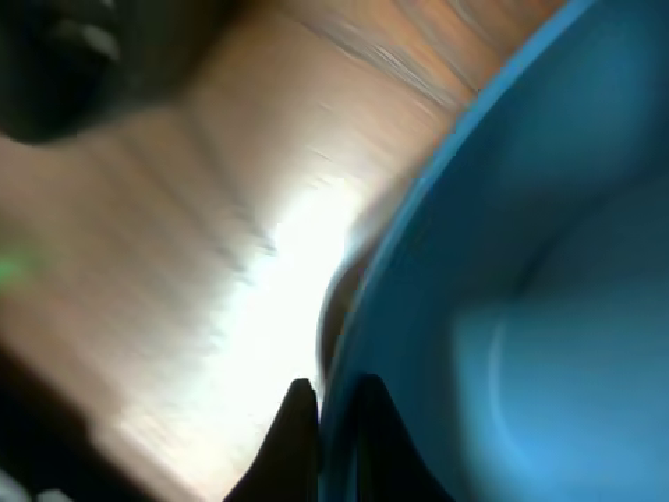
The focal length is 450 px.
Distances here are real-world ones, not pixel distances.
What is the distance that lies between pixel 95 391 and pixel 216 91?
0.130m

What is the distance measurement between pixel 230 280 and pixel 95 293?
0.181 feet

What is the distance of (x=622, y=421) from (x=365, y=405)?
7.8cm

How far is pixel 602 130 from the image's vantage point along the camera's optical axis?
9.0 cm

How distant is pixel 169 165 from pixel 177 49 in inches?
1.36

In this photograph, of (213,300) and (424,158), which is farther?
(213,300)

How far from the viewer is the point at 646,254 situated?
0.101 metres

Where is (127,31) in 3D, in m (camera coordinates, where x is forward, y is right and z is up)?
(0.132, -0.061, 0.064)

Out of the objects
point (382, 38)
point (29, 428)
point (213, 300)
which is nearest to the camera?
point (382, 38)

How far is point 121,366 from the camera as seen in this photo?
0.174 m

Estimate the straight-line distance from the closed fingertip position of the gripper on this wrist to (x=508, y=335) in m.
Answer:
0.046

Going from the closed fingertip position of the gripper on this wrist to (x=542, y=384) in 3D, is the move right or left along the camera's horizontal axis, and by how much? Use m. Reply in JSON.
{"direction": "right", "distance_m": 0.051}

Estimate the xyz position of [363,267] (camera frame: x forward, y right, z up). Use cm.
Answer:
(13.9, 0.9, -0.5)

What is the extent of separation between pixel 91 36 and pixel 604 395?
17.4cm

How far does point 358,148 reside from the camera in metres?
0.129

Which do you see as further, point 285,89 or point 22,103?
point 285,89

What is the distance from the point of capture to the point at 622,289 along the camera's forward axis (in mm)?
104

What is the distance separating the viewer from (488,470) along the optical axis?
0.118 metres

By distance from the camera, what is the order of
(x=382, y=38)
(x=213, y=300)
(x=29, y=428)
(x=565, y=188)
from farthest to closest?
(x=29, y=428) > (x=213, y=300) > (x=382, y=38) > (x=565, y=188)

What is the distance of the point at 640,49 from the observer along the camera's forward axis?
0.084 meters

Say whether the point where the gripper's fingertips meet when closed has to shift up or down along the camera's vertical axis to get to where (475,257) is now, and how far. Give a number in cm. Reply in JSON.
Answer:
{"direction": "up", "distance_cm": 3.3}

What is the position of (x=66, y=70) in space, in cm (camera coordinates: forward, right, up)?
(13.7, -8.2, 5.5)

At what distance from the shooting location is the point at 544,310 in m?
0.108

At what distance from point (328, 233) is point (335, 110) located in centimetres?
3.6

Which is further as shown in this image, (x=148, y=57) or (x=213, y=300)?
(x=213, y=300)

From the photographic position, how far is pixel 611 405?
11.3cm

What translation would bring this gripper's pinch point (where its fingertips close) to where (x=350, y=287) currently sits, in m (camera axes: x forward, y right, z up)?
(0.048, 0.004, 0.023)
